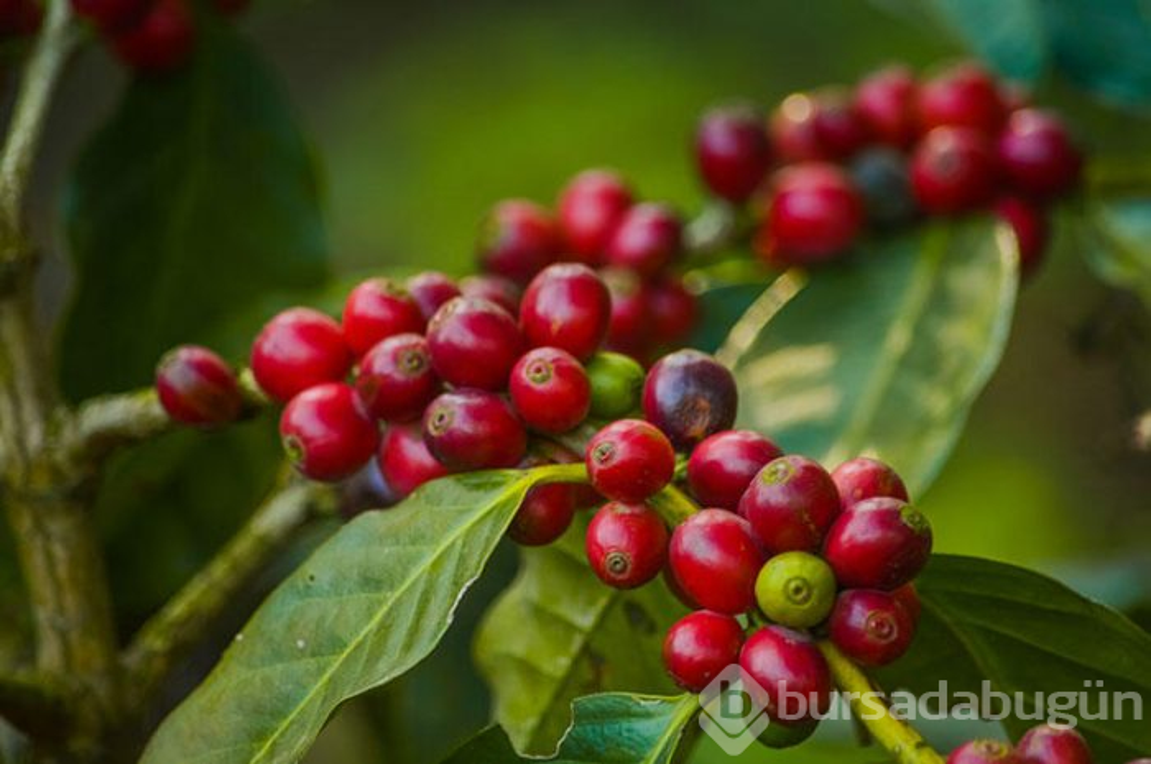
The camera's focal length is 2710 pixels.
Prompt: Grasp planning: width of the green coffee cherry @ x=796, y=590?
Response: 11 mm

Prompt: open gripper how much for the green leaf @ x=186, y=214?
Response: 50 mm

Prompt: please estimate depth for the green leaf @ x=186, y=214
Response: 508 mm

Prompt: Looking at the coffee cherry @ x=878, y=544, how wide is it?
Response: 12 mm

